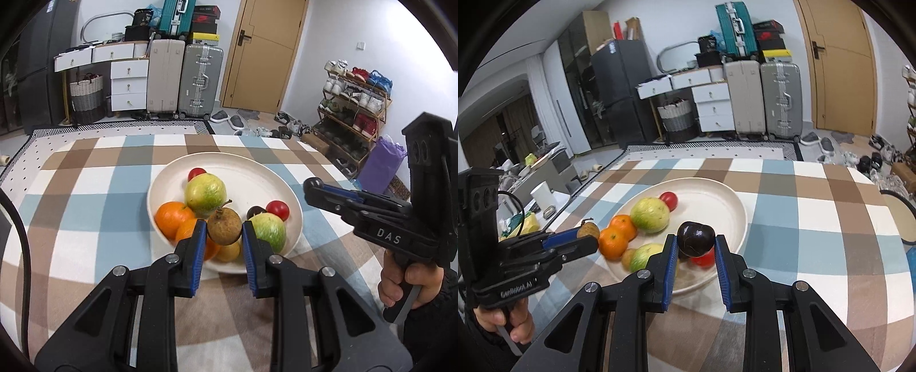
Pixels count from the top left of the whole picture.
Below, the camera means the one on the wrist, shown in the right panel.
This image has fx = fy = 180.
| the dark purple fruit at column 696, row 238 distance to camera | 0.11 m |
